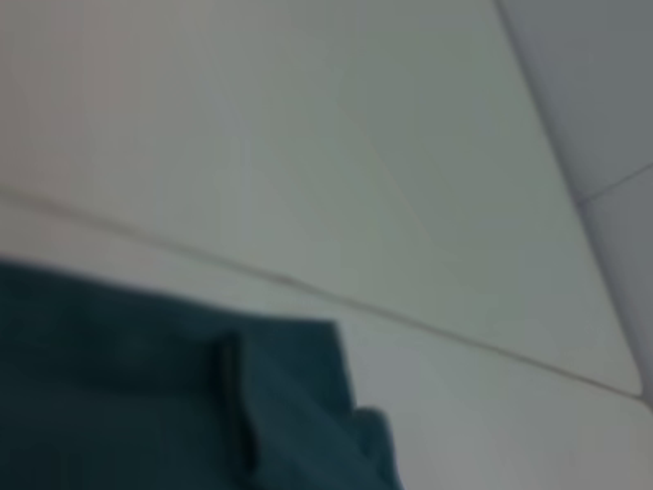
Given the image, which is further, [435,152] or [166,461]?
[435,152]

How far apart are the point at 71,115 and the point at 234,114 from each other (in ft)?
0.390

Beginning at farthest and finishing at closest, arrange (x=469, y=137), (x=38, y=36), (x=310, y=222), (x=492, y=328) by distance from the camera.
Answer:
(x=469, y=137), (x=492, y=328), (x=310, y=222), (x=38, y=36)

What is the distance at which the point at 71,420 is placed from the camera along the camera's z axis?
0.353 m

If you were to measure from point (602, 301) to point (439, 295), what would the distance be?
0.295m

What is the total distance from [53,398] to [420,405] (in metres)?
0.240

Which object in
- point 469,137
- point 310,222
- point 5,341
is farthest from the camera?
point 469,137

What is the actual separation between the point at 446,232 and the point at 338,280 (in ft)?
0.524

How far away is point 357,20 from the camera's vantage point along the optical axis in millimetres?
727

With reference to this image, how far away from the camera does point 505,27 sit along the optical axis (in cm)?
101.5

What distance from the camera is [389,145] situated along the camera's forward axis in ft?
2.188

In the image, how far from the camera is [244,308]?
461mm

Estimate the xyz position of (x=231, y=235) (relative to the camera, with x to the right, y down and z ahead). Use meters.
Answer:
(-0.046, -0.004, 0.479)

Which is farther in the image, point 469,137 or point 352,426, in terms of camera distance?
point 469,137

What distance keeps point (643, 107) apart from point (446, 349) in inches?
16.20

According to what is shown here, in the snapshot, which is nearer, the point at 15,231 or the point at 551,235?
the point at 15,231

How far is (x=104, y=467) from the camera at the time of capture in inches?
13.95

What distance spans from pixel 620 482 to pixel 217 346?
39.8 cm

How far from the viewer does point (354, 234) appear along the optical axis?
1.883 feet

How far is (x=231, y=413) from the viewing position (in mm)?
415

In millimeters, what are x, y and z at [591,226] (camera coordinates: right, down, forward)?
(243, -17, 916)

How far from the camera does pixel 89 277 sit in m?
0.392

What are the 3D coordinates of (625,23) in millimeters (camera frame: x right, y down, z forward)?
(277, -205, 920)
